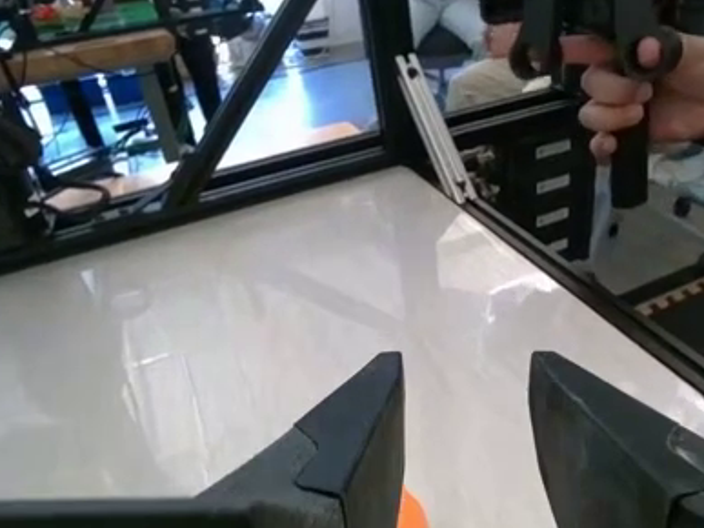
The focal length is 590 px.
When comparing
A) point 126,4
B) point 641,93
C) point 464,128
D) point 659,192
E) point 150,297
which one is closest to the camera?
point 641,93

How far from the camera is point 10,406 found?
369 mm

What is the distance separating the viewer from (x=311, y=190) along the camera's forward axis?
0.587m

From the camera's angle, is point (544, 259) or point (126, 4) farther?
point (126, 4)

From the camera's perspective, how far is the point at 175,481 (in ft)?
0.975

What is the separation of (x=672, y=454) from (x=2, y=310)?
0.507m

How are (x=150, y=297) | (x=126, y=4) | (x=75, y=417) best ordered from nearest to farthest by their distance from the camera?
(x=75, y=417) → (x=150, y=297) → (x=126, y=4)

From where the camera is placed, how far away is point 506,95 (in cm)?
71.1

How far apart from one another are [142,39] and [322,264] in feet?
4.788

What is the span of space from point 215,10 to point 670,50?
1.857 m

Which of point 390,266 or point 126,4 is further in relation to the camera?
point 126,4

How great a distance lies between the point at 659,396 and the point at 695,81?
176 mm

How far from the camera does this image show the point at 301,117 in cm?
332.9

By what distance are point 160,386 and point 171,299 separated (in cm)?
10.0

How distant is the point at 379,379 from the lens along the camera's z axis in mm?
92

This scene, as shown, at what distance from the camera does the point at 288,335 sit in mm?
388

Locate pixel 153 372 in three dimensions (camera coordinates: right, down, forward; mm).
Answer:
(-121, 67, 376)

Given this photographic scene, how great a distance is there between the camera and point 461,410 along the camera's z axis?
30.5 cm

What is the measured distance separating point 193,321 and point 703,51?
357 millimetres

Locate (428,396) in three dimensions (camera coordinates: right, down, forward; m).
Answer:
(0.042, 0.072, 0.319)

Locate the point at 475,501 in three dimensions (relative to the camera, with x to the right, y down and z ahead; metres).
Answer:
(0.055, 0.106, 0.257)

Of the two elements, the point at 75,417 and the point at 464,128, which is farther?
the point at 464,128

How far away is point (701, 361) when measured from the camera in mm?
301
